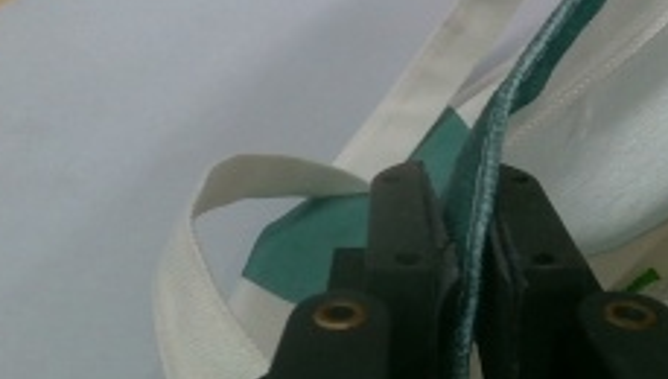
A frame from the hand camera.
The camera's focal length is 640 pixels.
Question: I'm trying to tell which is farther from the camera, the spot at (404, 295) or the spot at (129, 348).
Answer: the spot at (129, 348)

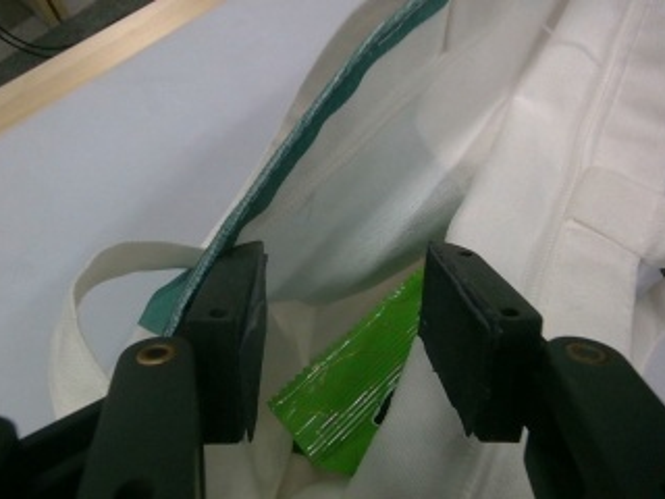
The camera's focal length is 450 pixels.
Question: I'm trying to tell which is farther from the camera, the spot at (258, 44) or the spot at (15, 406).
Answer: the spot at (258, 44)

